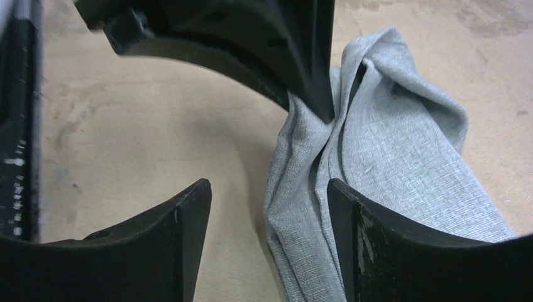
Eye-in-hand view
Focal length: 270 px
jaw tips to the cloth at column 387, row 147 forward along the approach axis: 4.2 centimeters
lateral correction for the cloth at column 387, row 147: right
